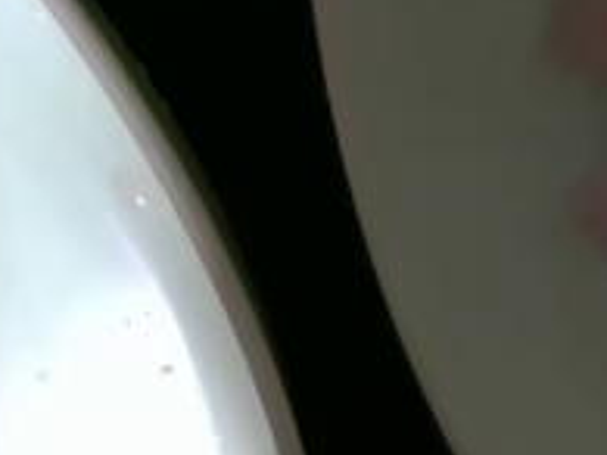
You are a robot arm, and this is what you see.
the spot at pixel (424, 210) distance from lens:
84 mm.
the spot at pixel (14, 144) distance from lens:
92 mm.
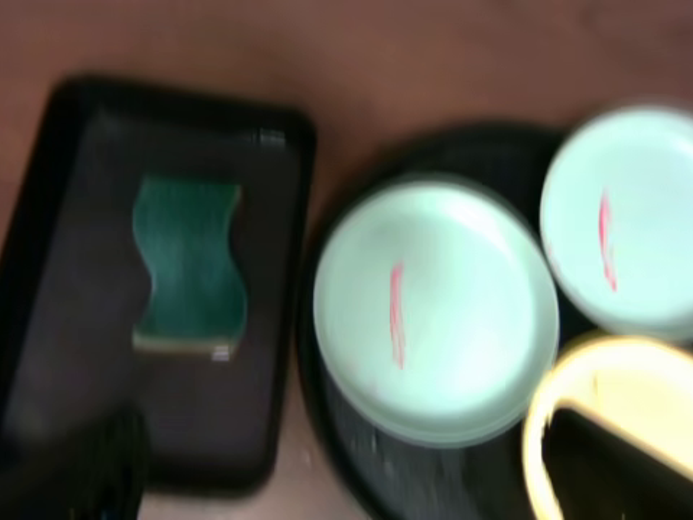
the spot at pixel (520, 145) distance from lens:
405 mm.
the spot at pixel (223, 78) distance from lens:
387 mm.
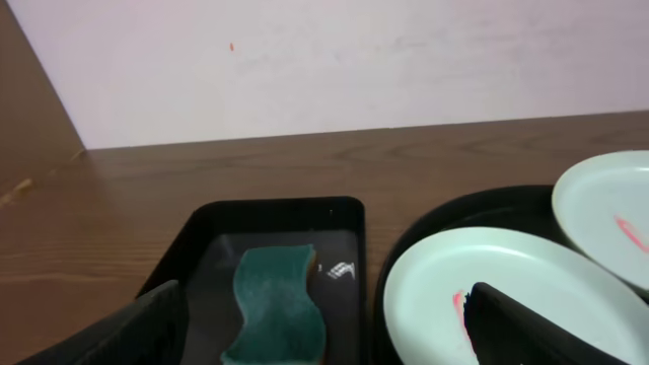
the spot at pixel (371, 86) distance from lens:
567 mm.
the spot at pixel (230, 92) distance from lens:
570 mm.
